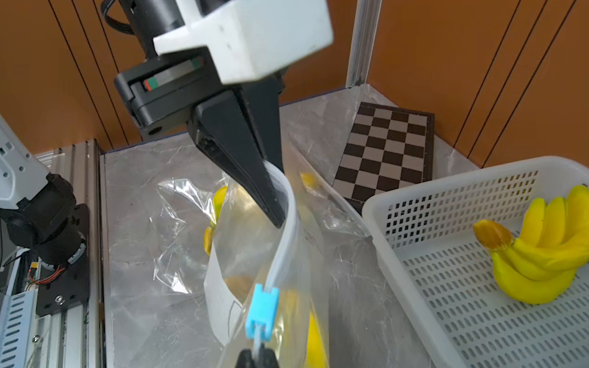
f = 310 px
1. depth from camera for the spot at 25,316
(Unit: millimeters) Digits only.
411
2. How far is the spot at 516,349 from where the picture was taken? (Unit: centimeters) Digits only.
42.9
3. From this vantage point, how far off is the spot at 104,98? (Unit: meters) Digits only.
0.663
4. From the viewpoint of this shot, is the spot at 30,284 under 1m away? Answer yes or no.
Yes
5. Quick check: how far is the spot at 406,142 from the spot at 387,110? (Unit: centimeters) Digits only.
11.3
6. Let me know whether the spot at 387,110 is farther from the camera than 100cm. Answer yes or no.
No
